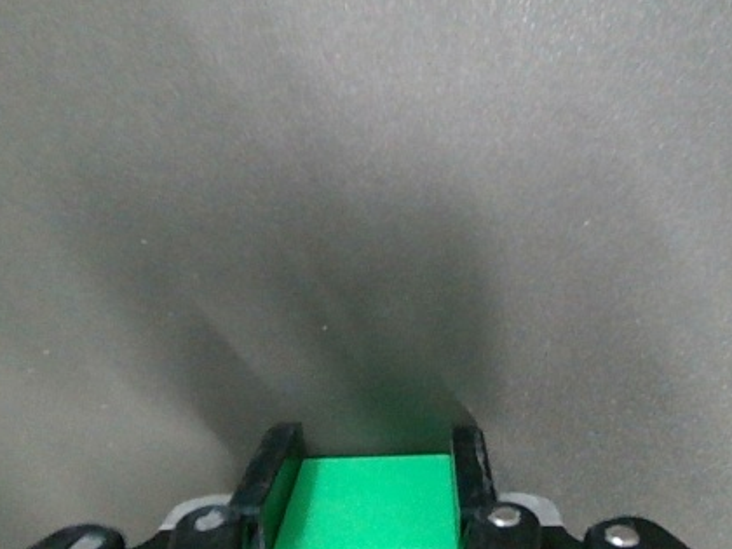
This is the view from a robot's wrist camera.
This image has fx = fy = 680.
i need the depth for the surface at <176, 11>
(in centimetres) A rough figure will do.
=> 14
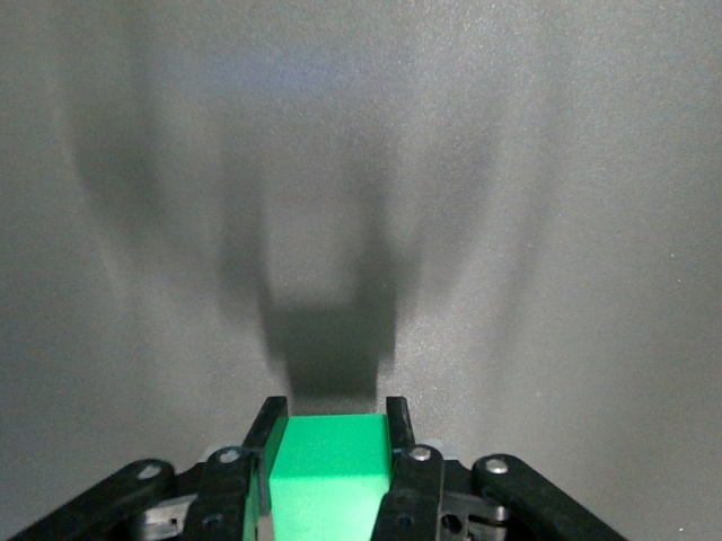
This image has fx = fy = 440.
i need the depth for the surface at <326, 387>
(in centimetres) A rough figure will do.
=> 18
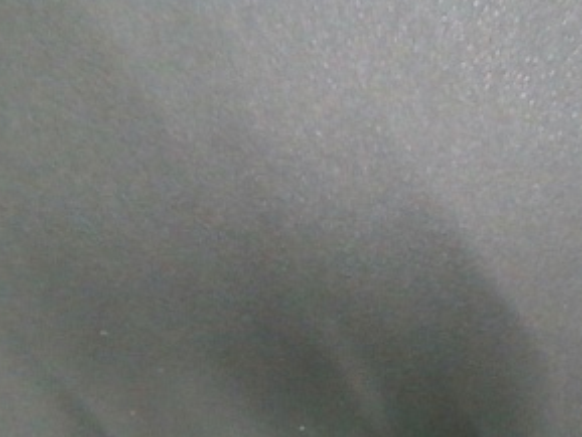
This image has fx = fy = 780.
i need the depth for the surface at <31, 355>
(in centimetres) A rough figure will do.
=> 17
